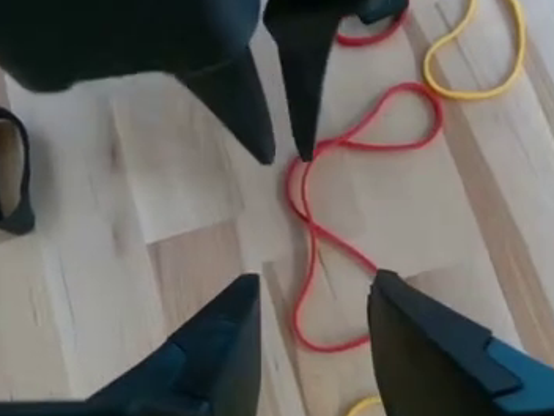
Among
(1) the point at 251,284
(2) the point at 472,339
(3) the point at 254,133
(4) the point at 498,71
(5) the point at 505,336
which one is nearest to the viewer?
(2) the point at 472,339

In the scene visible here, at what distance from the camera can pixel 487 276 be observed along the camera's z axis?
0.207m

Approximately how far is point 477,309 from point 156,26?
175 millimetres

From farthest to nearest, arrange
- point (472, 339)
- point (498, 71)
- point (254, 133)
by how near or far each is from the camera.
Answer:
point (498, 71), point (254, 133), point (472, 339)

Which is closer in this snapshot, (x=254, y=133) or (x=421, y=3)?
(x=254, y=133)

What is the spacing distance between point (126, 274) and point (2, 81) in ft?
0.351

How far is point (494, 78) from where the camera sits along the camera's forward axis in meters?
0.222

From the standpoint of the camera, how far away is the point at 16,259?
213 millimetres

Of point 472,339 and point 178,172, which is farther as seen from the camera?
point 178,172

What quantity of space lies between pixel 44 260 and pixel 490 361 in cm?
19.2

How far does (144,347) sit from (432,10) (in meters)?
0.192

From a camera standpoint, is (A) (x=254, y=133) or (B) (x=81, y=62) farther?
(A) (x=254, y=133)

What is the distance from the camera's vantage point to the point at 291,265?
210 millimetres

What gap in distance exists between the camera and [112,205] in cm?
21.6

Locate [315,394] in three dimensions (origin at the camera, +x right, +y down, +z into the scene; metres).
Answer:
(0.015, 0.073, 0.200)

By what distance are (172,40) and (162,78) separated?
0.506 ft

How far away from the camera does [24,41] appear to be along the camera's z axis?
7.7cm

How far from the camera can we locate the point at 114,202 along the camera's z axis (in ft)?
0.709

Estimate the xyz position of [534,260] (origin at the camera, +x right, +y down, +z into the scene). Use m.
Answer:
(0.104, 0.021, 0.207)

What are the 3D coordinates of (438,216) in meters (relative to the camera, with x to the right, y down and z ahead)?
(0.067, 0.004, 0.212)

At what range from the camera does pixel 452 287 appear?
0.677 ft

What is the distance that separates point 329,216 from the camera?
213mm

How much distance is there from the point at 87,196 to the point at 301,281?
98 millimetres
